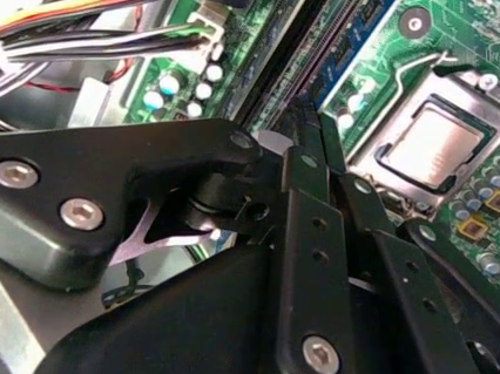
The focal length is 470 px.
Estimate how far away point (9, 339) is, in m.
0.069
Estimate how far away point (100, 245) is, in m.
0.072
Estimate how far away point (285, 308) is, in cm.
7.1
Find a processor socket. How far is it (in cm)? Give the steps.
Position in the image: (427, 141)
Opposite edges: (385, 188), (476, 90)
Apparent size = √((476 - 385)² + (188 - 90)²) = 134 px
Actual size ≈ 5.6 cm
Distance = focal length · actual size / apparent size = 470 · 5.6 / 134 = 19.6 cm
